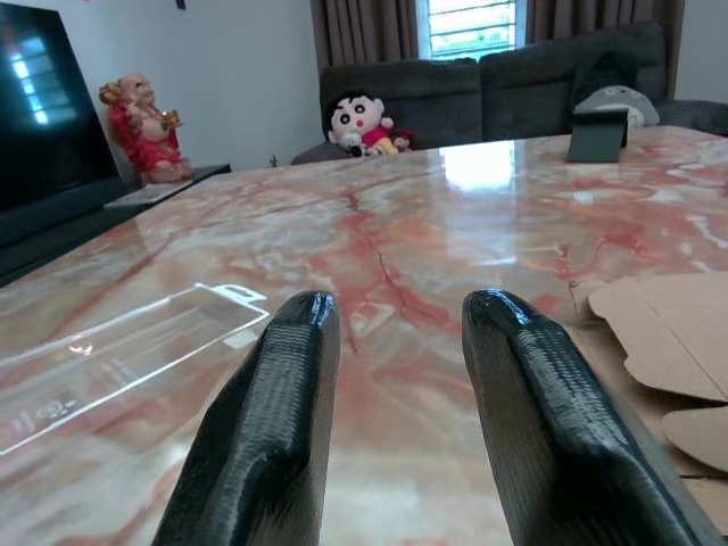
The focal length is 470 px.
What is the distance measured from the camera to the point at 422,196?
1.919 ft

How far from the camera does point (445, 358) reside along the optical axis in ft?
0.856

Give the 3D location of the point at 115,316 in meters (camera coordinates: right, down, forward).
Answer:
(-0.206, 0.037, 0.375)

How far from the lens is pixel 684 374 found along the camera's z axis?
204mm

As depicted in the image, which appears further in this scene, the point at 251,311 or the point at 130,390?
the point at 251,311

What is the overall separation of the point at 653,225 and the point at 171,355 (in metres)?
0.402

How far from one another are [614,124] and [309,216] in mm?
439

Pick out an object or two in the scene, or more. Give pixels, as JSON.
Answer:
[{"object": "clear tray", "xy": [108, 356]}]

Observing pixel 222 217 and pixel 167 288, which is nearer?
pixel 167 288

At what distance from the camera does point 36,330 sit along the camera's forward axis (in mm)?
378

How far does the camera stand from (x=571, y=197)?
497mm

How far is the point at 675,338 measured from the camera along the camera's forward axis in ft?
0.758

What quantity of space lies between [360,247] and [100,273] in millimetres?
283

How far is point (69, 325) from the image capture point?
37.4cm

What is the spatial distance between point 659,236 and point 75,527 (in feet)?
1.406

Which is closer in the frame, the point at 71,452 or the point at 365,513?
the point at 365,513

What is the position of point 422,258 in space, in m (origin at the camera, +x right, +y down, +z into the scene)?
(0.048, -0.012, 0.397)

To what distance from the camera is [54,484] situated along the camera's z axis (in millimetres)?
217
